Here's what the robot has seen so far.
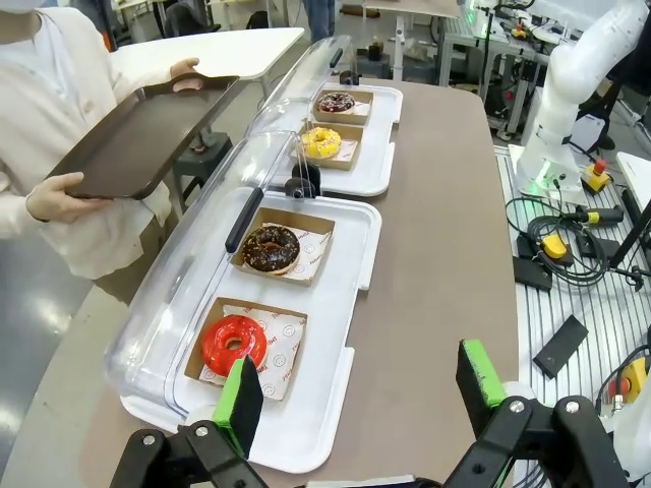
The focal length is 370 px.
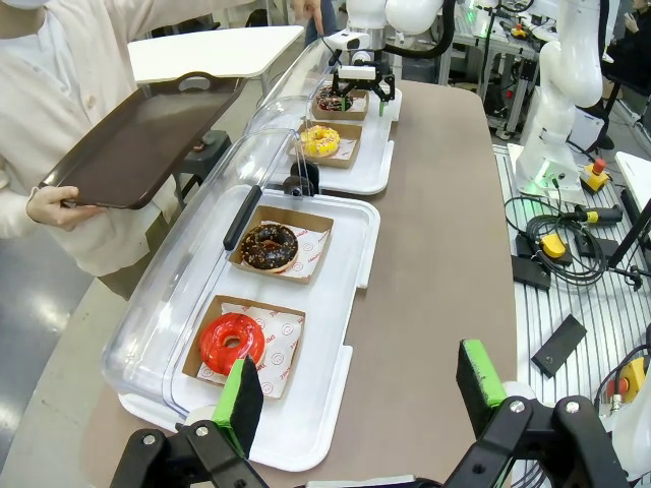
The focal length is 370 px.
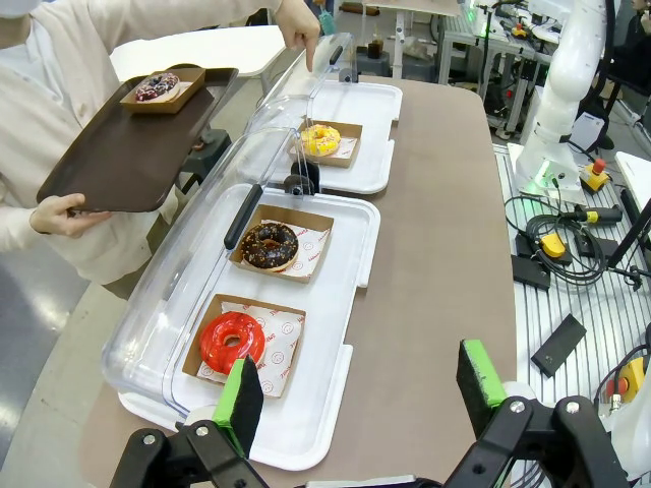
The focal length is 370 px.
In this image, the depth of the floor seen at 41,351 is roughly 1.30 meters.
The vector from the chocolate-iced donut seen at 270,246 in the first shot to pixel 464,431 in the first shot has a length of 0.39 meters.
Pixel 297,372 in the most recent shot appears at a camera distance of 0.46 meters.
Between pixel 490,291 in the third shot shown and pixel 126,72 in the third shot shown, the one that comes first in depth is pixel 490,291 in the third shot shown.
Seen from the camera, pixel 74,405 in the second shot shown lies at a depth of 1.15 meters.
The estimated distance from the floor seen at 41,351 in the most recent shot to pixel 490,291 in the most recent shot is 1.79 meters.
